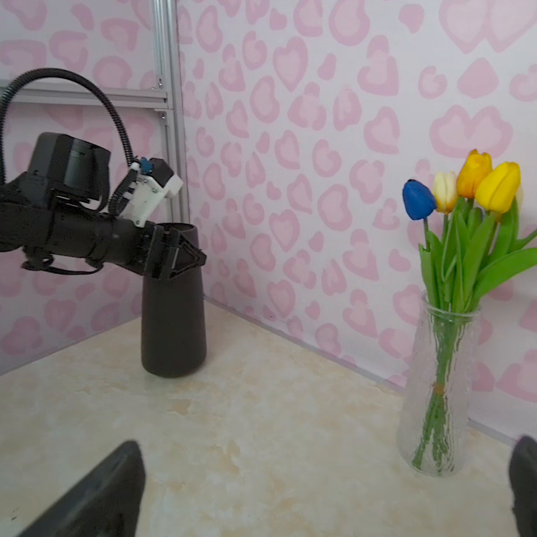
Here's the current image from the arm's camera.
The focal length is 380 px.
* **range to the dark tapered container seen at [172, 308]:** 57 cm
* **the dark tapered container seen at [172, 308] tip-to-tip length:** 15 cm
